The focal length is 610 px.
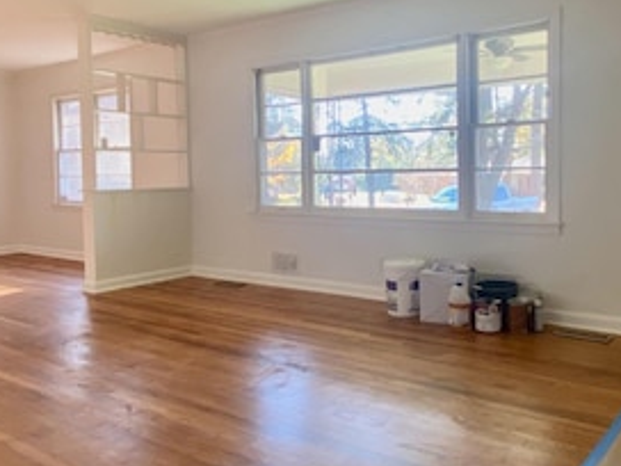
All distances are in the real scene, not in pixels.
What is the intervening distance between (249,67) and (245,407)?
365 centimetres

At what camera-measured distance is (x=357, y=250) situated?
5.08 metres

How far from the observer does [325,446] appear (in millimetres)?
2439

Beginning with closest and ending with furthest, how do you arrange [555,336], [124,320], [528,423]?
1. [528,423]
2. [555,336]
3. [124,320]

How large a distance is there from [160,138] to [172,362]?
338 centimetres

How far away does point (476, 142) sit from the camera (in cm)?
431

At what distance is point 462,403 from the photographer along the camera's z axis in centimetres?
277

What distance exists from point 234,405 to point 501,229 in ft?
7.45

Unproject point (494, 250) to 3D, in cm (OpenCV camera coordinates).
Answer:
(132, 11, 424)

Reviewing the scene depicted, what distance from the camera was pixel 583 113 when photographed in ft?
12.1

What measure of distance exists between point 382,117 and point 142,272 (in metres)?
2.77

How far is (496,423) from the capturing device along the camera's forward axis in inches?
99.5

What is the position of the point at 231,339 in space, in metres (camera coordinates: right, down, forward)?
(-0.47, 0.65, 3.99)

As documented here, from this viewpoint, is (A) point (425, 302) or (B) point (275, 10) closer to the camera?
(A) point (425, 302)

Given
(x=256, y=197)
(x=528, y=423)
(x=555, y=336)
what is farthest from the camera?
(x=256, y=197)

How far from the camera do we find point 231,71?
19.1 ft

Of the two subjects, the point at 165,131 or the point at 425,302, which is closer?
the point at 425,302

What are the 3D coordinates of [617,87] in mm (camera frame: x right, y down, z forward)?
(1902, -901, 3548)

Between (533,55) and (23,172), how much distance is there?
710 centimetres

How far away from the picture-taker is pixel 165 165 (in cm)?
678

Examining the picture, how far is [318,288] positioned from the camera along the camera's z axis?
17.5 feet

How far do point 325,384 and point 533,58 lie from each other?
256 cm

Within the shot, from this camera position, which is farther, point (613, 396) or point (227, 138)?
point (227, 138)
